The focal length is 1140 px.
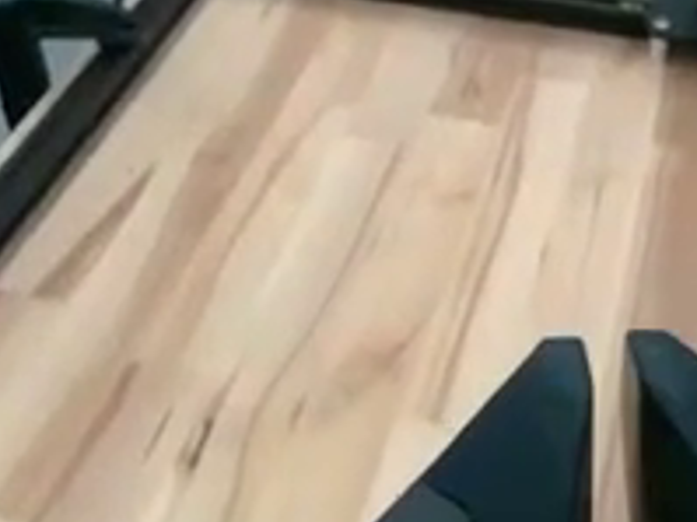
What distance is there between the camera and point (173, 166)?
0.65 meters

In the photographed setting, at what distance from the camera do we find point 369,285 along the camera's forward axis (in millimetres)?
580

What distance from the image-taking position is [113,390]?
0.55 metres

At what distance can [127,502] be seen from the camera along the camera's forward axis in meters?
0.50

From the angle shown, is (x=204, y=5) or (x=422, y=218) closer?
(x=422, y=218)

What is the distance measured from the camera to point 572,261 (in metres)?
0.58

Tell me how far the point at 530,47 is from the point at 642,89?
0.261ft

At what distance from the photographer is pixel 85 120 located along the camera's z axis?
674 millimetres

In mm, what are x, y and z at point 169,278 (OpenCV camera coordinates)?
(-88, 8, 593)

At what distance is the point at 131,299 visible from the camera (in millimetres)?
585

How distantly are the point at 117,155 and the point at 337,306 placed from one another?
17.4cm

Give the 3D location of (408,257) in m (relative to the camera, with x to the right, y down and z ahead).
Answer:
(0.032, -0.002, 0.592)

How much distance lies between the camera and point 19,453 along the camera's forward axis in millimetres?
523

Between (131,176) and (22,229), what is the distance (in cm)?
6.4

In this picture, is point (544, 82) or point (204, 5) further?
point (204, 5)

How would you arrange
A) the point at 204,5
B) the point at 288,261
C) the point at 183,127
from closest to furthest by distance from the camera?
the point at 288,261, the point at 183,127, the point at 204,5

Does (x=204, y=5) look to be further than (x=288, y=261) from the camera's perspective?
Yes

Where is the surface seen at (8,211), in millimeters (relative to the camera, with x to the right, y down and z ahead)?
(-176, -27, 624)

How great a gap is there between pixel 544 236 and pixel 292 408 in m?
0.17

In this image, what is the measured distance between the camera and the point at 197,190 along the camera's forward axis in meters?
0.64

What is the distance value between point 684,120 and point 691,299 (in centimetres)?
14.2

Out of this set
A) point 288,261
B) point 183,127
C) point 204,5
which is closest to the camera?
point 288,261

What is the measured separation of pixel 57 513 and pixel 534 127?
0.33 metres
